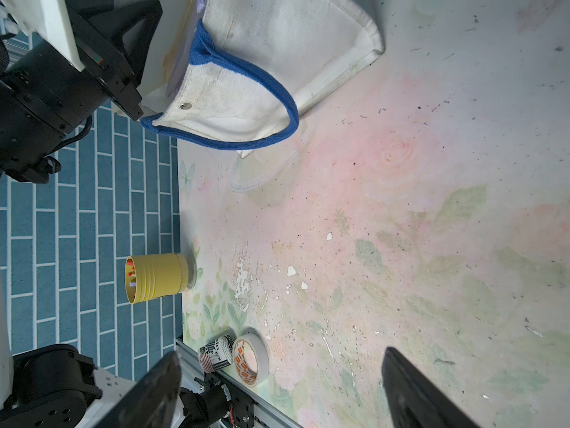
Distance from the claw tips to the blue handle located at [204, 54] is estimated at 232 mm.
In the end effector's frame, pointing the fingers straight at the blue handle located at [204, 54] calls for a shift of 65 mm left and 116 mm up.
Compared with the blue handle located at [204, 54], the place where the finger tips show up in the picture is lower.
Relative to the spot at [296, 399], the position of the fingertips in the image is higher.
